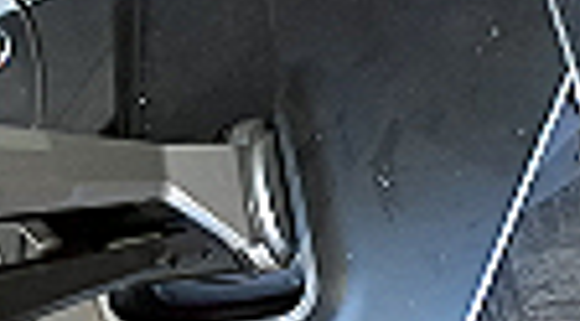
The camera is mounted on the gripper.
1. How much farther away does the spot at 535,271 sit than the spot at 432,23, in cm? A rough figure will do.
23
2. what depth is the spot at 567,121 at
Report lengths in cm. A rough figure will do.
38
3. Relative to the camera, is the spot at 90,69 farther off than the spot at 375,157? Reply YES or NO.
YES
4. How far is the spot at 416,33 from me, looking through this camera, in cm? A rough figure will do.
41
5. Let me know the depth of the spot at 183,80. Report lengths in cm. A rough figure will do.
50
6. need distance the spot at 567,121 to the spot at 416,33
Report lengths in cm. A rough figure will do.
14
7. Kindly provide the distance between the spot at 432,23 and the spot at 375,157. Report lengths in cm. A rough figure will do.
13
